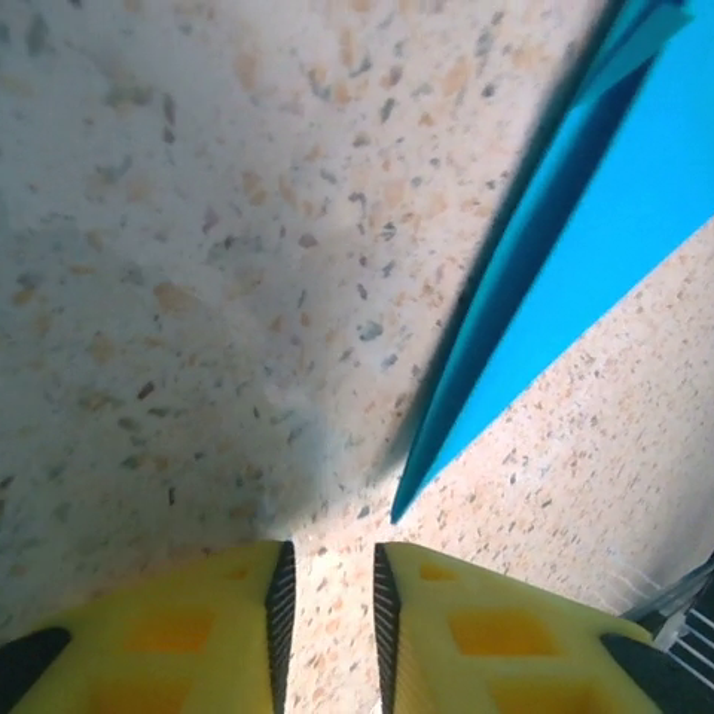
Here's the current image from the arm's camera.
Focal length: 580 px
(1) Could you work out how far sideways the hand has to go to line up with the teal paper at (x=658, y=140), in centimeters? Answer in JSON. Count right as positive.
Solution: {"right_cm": 6.6}
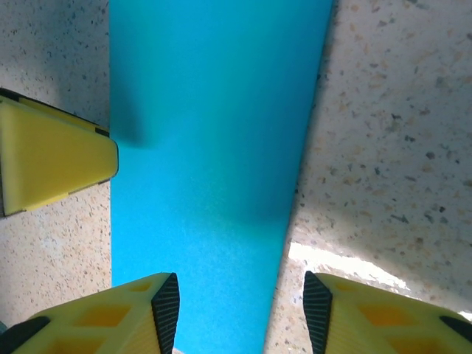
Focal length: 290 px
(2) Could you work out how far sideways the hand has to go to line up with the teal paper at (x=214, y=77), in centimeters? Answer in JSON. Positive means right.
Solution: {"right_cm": -1.1}
